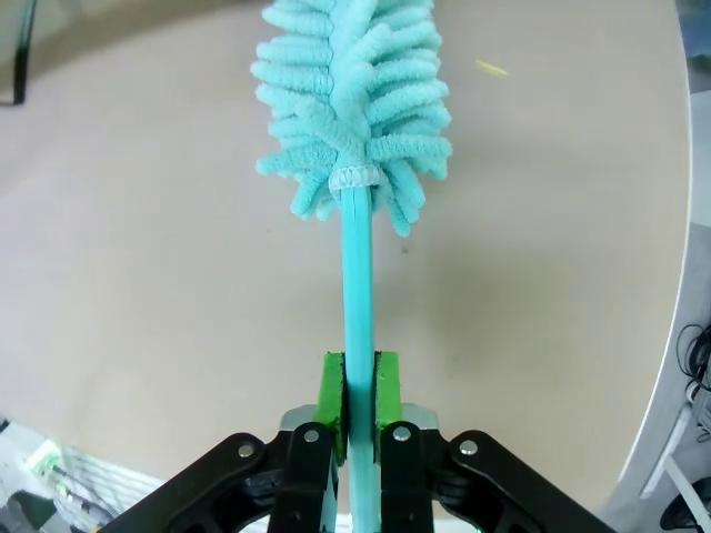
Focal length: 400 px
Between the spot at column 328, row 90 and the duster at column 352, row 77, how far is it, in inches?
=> 0.4 inches.
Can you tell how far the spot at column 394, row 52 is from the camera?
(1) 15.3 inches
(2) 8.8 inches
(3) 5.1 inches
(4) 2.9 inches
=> (3) 5.1 inches
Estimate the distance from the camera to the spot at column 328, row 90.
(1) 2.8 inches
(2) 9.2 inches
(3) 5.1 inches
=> (3) 5.1 inches
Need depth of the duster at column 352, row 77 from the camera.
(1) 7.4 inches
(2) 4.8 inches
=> (2) 4.8 inches
